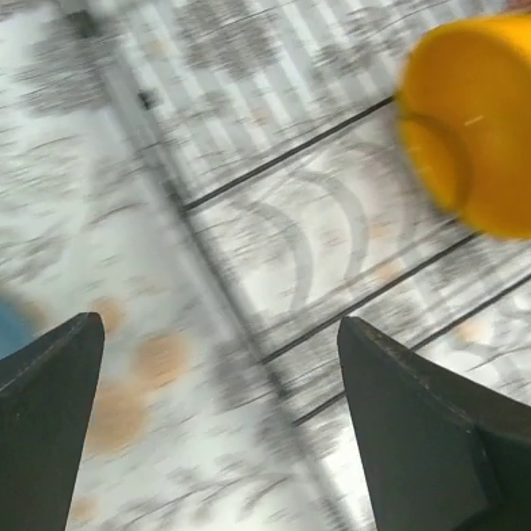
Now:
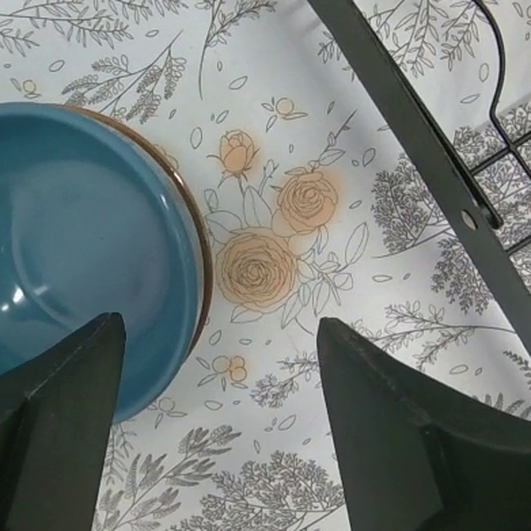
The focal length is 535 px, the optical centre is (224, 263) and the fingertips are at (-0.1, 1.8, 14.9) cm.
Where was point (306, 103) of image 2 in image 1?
[166, 280]
